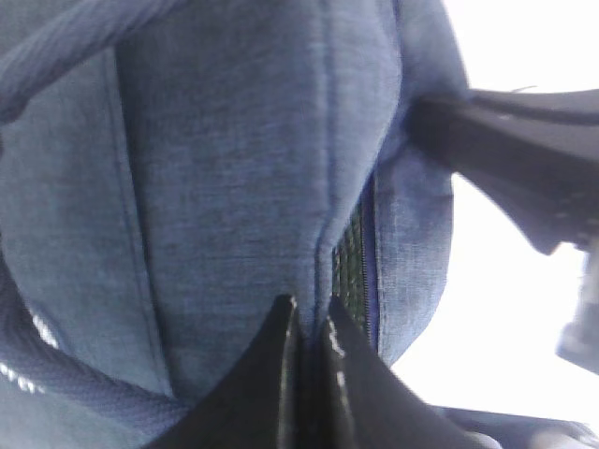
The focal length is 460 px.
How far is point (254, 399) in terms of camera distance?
7.3cm

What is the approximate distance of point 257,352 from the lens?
88 mm

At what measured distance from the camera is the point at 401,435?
0.205 feet

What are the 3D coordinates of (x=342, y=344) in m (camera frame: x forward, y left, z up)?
(0.091, -0.008, -0.027)

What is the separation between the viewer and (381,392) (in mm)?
75

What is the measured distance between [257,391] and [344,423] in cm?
1.5

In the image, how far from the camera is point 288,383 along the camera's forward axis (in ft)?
0.276

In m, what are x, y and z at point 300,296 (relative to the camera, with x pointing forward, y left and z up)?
(0.117, 0.000, -0.022)

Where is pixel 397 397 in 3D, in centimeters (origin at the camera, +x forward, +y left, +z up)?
(7.4, -1.6, -3.0)

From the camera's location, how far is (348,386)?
3.02 inches

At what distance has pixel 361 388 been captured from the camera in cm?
7.6

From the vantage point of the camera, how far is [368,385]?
7.7 centimetres

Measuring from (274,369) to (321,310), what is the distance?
0.026m

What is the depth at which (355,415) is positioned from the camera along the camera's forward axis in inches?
2.68
